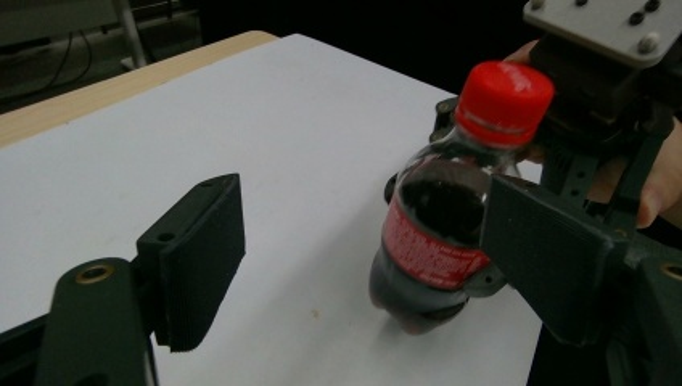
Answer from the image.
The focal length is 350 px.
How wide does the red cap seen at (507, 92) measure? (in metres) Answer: ~0.030 metres
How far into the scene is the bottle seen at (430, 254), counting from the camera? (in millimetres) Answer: ~158 millimetres
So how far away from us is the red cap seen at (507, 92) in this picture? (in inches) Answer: ~4.8 inches
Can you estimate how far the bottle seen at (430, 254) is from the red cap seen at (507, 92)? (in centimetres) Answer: ~7.5 centimetres
